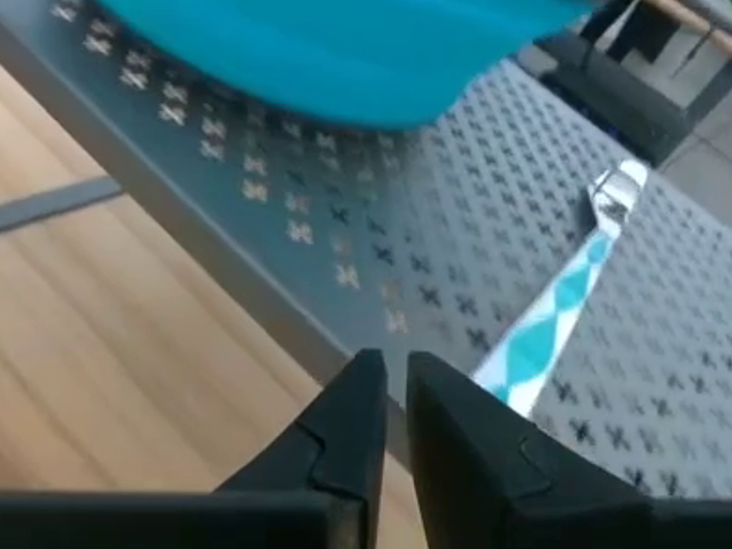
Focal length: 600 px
| 3D distance between point (496, 256) and point (350, 241) | 5 cm |
| measured distance point (684, 468) to point (102, 256) | 28 cm |
| Distance (point (625, 74), point (346, 145)) | 252 cm |
| measured depth of point (350, 241) | 15 cm |
| depth to point (625, 74) | 236 cm |
| point (496, 256) z distance from camera | 18 cm |
